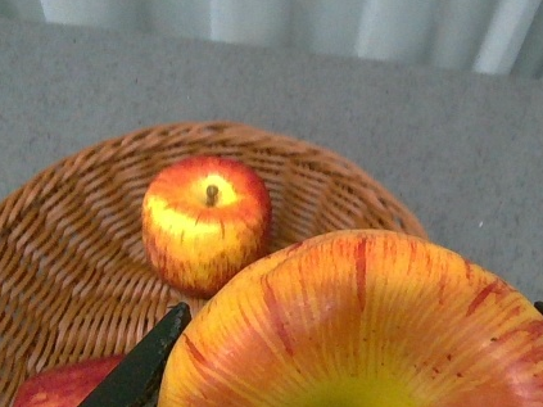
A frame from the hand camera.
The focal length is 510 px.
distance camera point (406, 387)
About 7 cm.
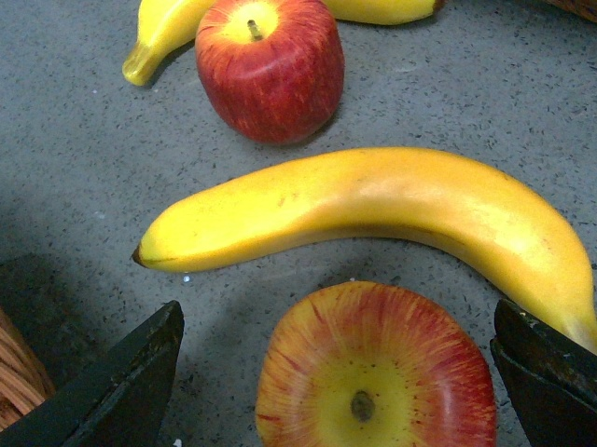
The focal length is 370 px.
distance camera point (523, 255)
About 13 cm.
